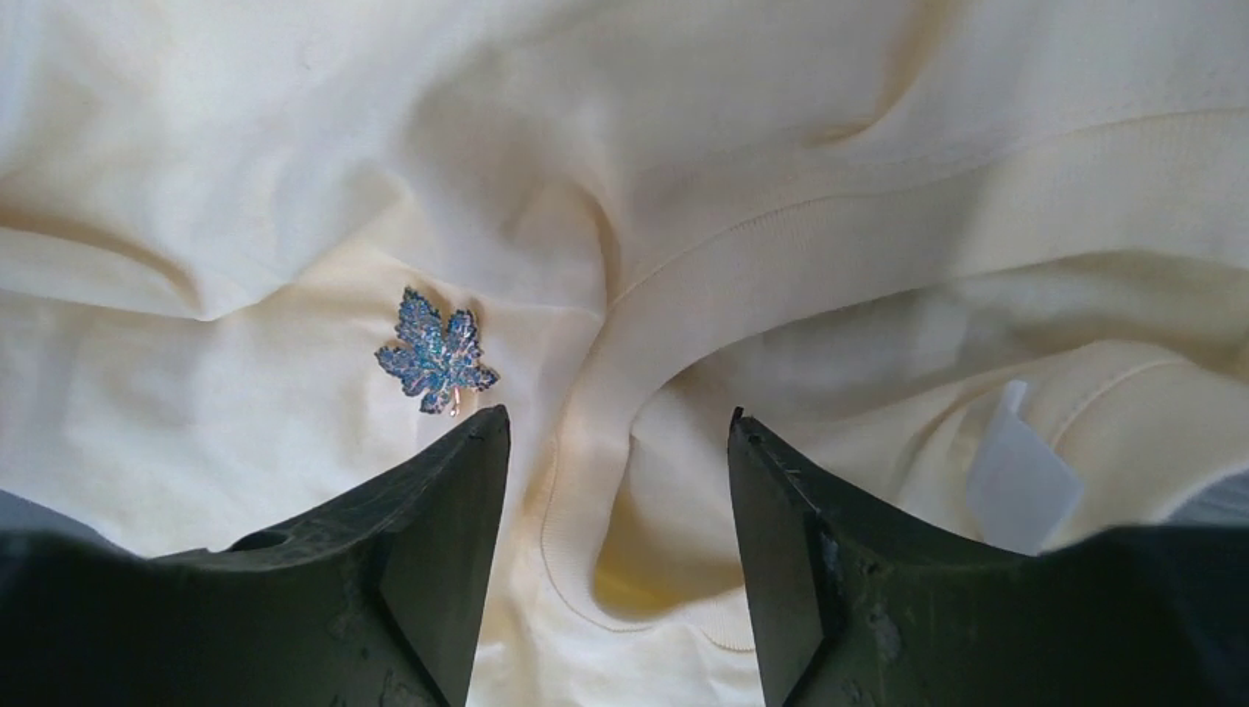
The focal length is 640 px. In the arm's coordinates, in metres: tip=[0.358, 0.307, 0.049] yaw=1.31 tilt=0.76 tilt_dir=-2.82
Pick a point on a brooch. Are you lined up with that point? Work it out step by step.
Brooch: pixel (438, 355)
Where the gripper would land, going straight down: (658, 398)
Error right in the image ~ -0.070 m
Error up in the image ~ 0.005 m
Image right, in the arm's axes = (cos(yaw), sin(yaw)) = (cos(1.31), sin(1.31)) = (0.258, 0.966)
Image up, in the arm's axes = (-sin(yaw), cos(yaw)) = (-0.966, 0.258)
Move = error right * image right + error up * image up = -0.070 * (0.258, 0.966) + 0.005 * (-0.966, 0.258) = (-0.023, -0.066) m
Target = tip + move = (0.358, 0.307) + (-0.023, -0.066) = (0.335, 0.241) m
Distance to move = sqrt((-0.023)**2 + (-0.066)**2) = 0.070 m
Lined up (within 0.02 m)? 0.070 >= 0.02, so no
